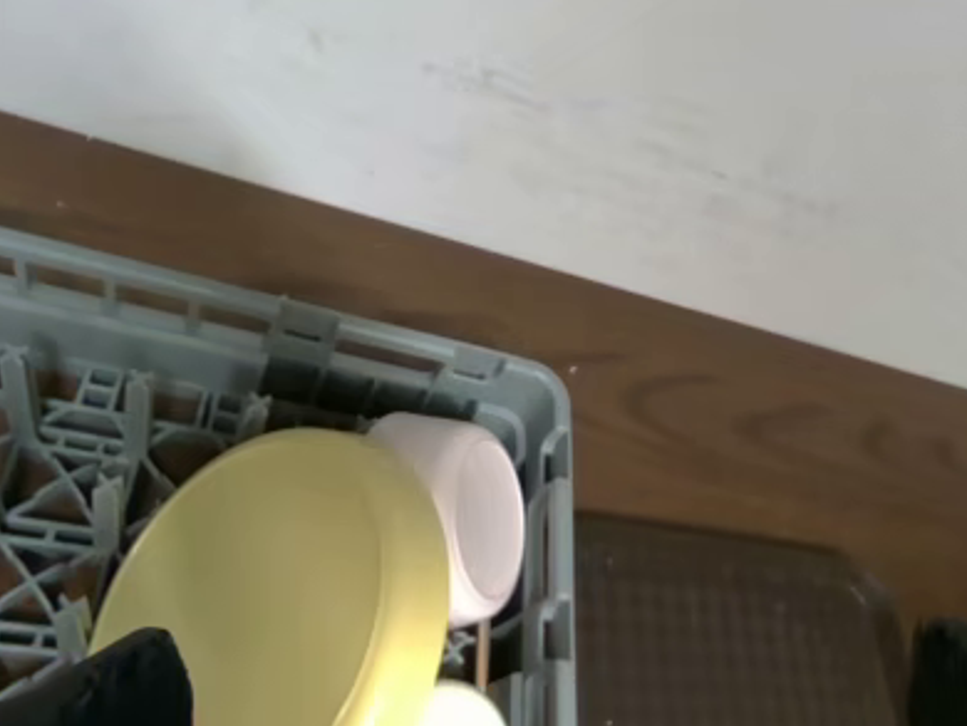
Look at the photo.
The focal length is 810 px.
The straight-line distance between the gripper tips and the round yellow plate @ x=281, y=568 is 9.9 in.
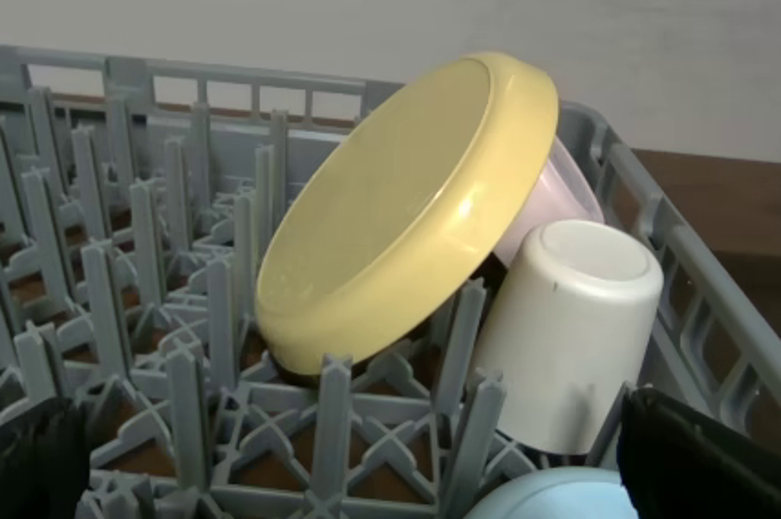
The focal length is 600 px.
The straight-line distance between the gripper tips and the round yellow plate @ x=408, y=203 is 5.6 in.
